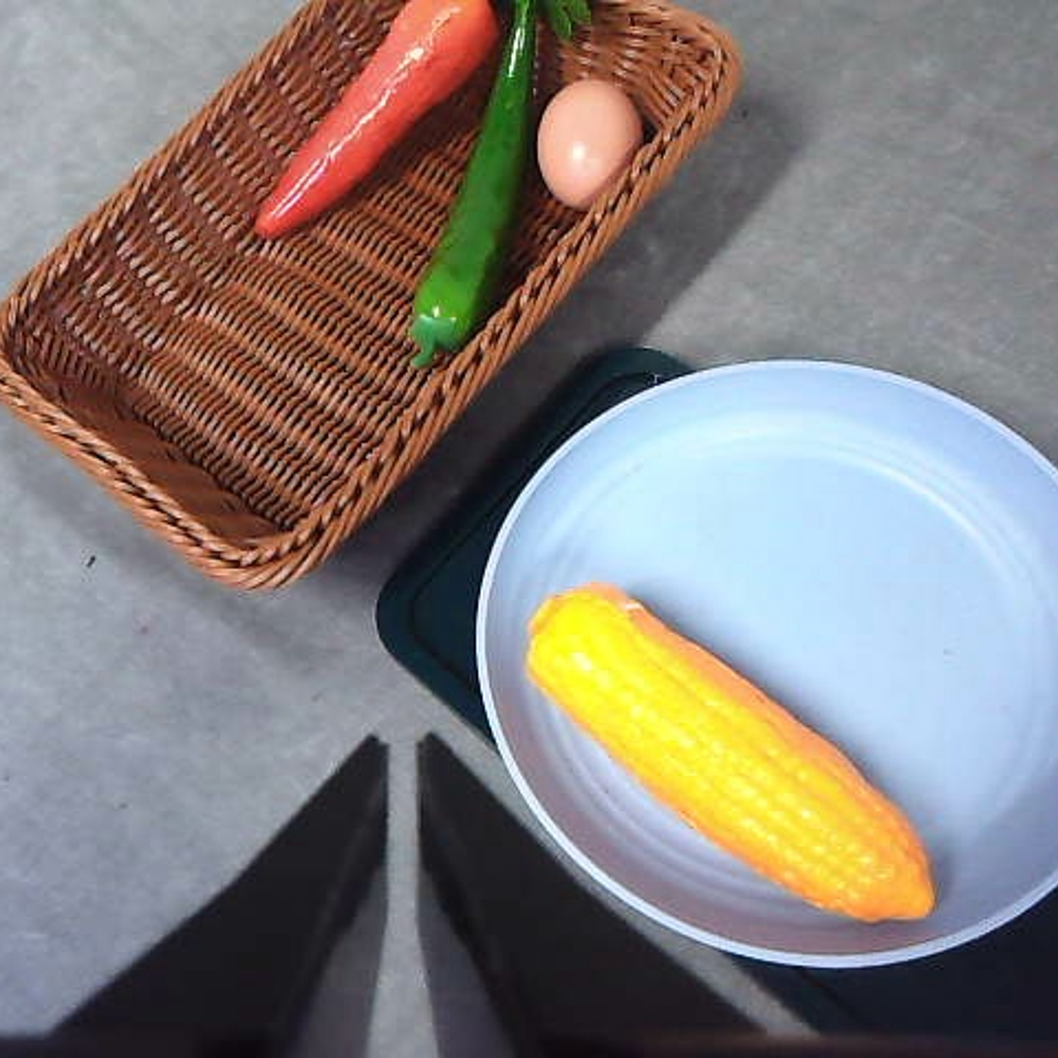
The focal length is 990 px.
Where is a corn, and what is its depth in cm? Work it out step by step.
Pixel: (699, 737)
Endpoints: (689, 820), (776, 704)
Size in pixels = sqrt((776 - 689)^2 + (820 - 704)^2) = 145 px
Physical size ≈ 4.4 cm
Depth = focal length * physical size / size in pixels = 990 * 4.4 / 145 = 30.0 cm
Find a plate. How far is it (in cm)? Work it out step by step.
Pixel: (843, 527)
Endpoints: (781, 362), (781, 962)
Size in pixels = 962 - 362 = 600 px
Physical size ≈ 19.6 cm
Depth = focal length * physical size / size in pixels = 990 * 19.6 / 600 = 32.3 cm
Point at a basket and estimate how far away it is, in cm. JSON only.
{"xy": [219, 369], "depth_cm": 44.3}
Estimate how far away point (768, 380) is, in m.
0.36
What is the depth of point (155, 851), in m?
0.37
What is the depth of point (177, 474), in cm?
39.3
